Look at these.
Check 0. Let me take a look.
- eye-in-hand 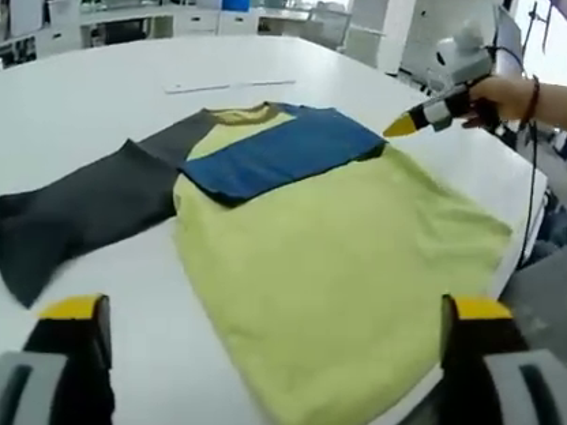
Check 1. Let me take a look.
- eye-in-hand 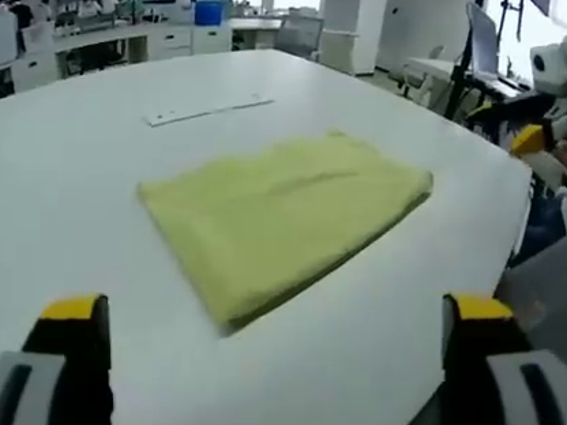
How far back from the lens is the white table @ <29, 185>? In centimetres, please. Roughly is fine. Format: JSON {"answer_cm": 31}
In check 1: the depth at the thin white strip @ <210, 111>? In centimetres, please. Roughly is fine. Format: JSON {"answer_cm": 55}
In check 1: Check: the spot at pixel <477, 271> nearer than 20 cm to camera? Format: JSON {"answer": false}
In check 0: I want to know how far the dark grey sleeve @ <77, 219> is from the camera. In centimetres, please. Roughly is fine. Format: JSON {"answer_cm": 23}
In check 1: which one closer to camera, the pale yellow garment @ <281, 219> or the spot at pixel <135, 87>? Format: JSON {"answer": "pale yellow garment @ <281, 219>"}
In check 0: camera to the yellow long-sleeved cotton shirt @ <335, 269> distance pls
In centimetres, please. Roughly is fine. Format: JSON {"answer_cm": 25}
